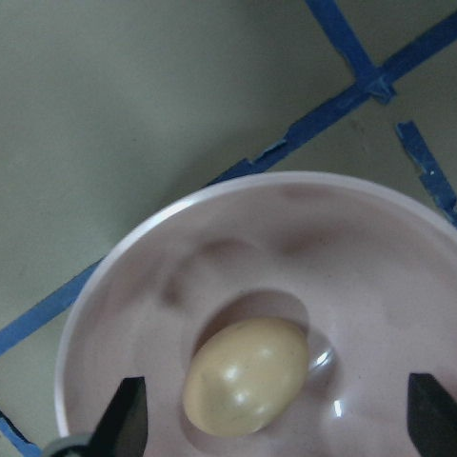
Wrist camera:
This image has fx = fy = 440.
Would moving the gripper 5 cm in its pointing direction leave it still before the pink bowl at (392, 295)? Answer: Nope.
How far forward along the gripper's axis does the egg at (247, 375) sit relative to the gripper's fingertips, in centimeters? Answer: 1.6
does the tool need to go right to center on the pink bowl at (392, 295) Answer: Yep.
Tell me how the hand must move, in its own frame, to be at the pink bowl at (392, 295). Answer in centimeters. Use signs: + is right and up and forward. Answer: 5.1, 2.8, 2.5
